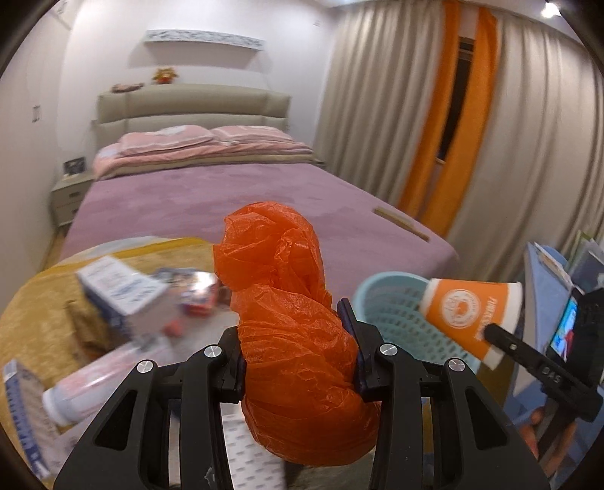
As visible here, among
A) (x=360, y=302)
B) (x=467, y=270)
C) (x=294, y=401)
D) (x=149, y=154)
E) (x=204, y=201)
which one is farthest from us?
(x=467, y=270)

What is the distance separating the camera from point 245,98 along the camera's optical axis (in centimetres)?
174.7

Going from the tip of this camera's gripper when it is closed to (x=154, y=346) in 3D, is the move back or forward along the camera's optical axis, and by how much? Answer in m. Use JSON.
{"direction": "forward", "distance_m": 0.021}

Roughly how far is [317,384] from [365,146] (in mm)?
2188

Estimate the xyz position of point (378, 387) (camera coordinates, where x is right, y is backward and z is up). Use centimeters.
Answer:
(2.5, -6.4, -4.5)

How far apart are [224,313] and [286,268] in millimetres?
195

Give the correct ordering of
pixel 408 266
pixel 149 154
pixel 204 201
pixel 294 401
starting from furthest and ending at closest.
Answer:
1. pixel 149 154
2. pixel 204 201
3. pixel 408 266
4. pixel 294 401

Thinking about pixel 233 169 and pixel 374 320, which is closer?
pixel 374 320

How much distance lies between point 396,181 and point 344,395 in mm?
1965

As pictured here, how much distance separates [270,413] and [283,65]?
267.0cm

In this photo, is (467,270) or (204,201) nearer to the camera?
(204,201)

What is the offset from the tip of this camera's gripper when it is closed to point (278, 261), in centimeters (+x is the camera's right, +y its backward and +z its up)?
(-0.9, 4.0, 3.1)

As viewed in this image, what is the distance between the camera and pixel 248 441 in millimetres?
144

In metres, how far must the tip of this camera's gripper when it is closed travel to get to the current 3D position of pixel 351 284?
0.53

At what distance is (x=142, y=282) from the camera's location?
16.8 centimetres

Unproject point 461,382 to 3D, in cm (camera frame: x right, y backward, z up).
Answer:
(5.3, -5.4, -4.4)

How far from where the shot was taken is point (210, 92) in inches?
60.48

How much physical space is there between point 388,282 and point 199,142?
143.9cm

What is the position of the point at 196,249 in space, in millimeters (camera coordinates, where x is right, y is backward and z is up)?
(-160, -328, 1)

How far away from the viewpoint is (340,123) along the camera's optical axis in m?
2.12

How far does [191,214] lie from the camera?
0.79 metres

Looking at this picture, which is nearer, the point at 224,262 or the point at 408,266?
the point at 224,262

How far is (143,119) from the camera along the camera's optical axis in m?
1.29

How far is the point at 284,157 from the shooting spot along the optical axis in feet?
5.51

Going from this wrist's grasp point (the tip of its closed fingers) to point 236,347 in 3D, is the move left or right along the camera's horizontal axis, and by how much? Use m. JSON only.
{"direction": "left", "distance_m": 0.024}

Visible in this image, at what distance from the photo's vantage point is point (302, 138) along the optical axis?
245.6cm

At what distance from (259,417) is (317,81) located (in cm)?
287.5
